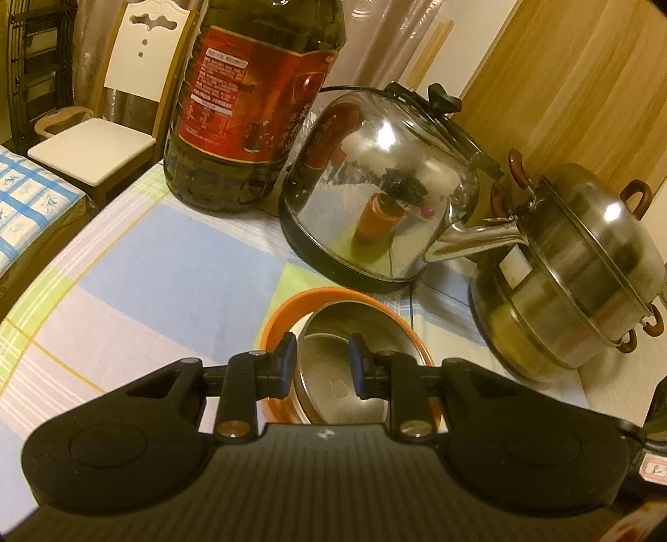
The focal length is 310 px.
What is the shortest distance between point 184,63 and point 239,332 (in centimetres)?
114.3

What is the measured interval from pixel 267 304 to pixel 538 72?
50.8cm

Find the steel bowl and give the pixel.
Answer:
[325, 368]

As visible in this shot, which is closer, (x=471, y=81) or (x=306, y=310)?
(x=306, y=310)

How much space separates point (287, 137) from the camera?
328mm

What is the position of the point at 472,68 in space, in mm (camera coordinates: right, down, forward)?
(230, -306, 376)

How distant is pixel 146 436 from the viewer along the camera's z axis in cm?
5.1

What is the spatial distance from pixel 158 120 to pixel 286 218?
1002 millimetres

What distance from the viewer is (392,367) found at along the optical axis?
9.8cm

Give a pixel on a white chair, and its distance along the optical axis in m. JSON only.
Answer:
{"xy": [97, 147], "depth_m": 0.823}

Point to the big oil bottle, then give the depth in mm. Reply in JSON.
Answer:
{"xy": [250, 104], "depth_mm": 266}

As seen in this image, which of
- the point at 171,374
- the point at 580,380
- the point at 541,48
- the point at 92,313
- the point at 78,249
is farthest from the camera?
the point at 580,380

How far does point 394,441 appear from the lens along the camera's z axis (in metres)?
0.057

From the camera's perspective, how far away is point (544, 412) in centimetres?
5.5

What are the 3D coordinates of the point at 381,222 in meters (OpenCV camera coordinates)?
(0.062, -0.045, 0.333)

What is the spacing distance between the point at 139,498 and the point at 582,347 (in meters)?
0.477

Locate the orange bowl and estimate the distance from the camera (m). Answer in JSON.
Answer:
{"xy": [292, 309], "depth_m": 0.215}

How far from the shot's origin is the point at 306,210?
0.348 meters

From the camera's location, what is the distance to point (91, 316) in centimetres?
20.8

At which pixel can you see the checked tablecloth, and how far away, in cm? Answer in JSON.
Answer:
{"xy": [159, 267], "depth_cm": 27.6}

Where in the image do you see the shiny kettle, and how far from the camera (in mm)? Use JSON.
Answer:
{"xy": [384, 192], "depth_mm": 314}

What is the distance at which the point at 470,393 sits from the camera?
72mm
